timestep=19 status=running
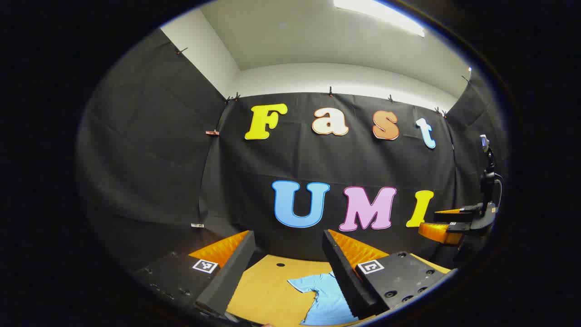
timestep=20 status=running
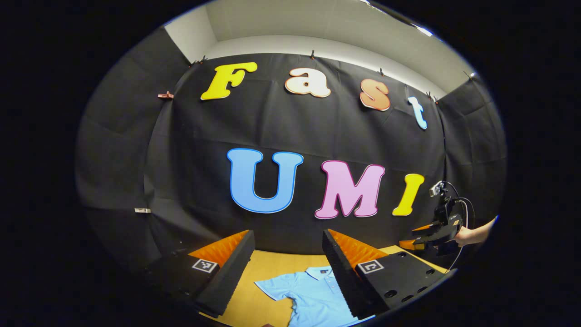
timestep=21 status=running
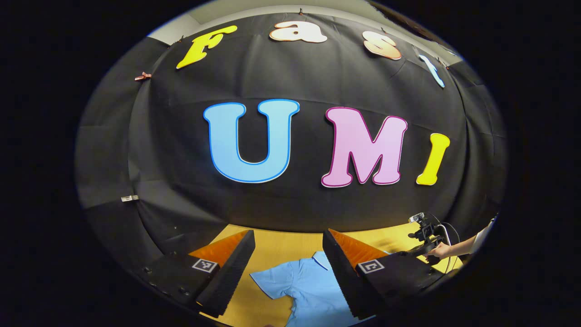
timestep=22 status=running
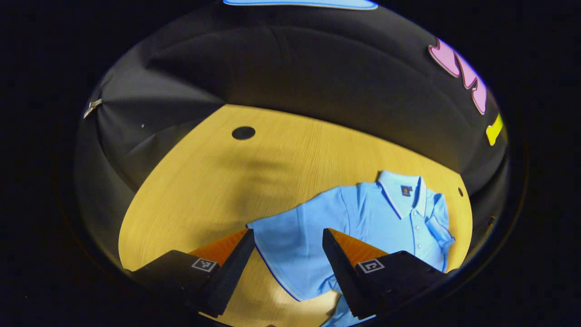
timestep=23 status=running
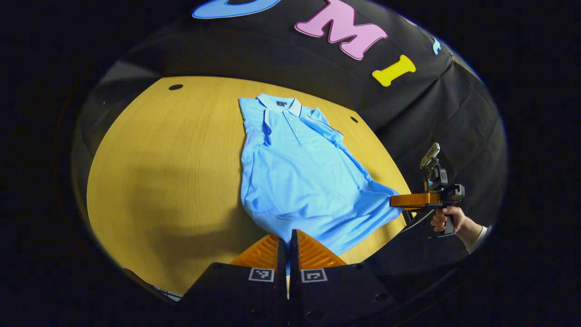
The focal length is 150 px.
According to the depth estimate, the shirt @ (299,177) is 297 mm from the camera.
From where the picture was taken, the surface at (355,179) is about 376 mm away.
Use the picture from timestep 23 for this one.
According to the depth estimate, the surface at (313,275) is 59 mm from the camera.
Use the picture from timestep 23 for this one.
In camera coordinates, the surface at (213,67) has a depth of 371 mm.
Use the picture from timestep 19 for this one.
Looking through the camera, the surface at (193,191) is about 738 mm away.
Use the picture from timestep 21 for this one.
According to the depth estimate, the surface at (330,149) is 488 mm from the camera.
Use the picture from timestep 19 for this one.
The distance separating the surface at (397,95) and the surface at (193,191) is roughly 2715 mm.
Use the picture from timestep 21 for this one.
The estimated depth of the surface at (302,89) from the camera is 432 mm.
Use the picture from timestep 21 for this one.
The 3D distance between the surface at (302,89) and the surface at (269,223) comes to 641 mm.
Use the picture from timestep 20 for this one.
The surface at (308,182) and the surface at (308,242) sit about 381 mm from each other.
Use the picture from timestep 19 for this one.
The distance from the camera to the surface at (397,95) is 1535 mm.
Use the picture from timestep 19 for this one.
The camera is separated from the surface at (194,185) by 757 mm.
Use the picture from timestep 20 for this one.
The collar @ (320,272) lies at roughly 534 mm from the camera.
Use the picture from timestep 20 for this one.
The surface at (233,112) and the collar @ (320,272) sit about 994 mm from each other.
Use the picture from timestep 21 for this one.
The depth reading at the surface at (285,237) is 624 mm.
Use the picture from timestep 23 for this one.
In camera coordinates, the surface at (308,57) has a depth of 421 mm.
